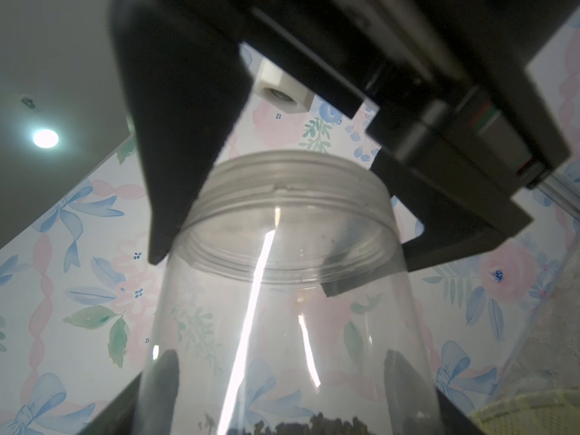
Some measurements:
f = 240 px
Query: what is distance of the point at [269, 311] to the camera
Tell me briefly.
Result: Maybe 2.6 inches.
Query: How far away from the viewer does the point at [505, 230] sit? Tell me briefly.
Result: 3.1 inches from the camera.
Query: Find out if the point at [136, 408] is farther than 6 inches from the camera
Return a boolean.
Result: False
